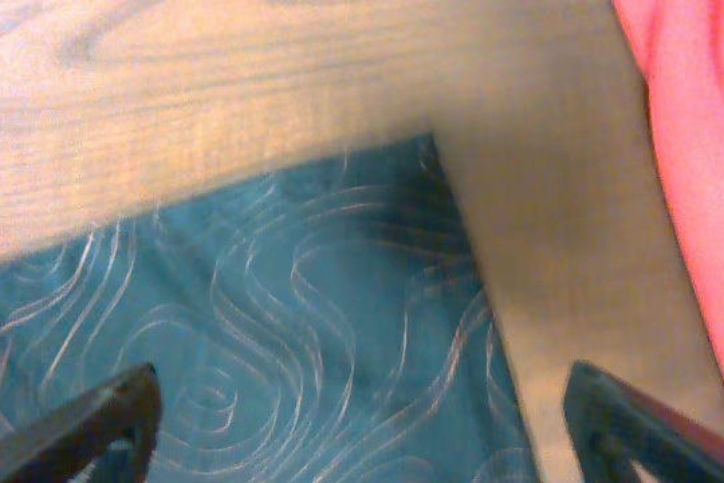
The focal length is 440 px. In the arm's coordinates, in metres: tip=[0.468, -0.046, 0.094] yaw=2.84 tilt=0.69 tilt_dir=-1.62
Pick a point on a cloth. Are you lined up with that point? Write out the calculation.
Cloth: pixel (709, 44)
Where the gripper would land if lowered straight down: (406, 372)
Gap right in the image ≈ 0.131 m
Gap up in the image ≈ 0.135 m
Image right, in the arm's axes = (cos(yaw), sin(yaw)) = (cos(2.84), sin(2.84)) = (-0.955, 0.297)
Image up, in the arm's axes = (-sin(yaw), cos(yaw)) = (-0.297, -0.955)
Move = gap right × image right + gap up × image up = 0.131 × (-0.955, 0.297) + 0.135 × (-0.297, -0.955) = (-0.165, -0.090) m
Goal = tip + move = (0.468, -0.046) + (-0.165, -0.090) = (0.303, -0.136) m
Distance to move = √((-0.165)² + (-0.090)²) = 0.188 m
Lined up (within 0.02 m)? 0.188 ≥ 0.02, so no
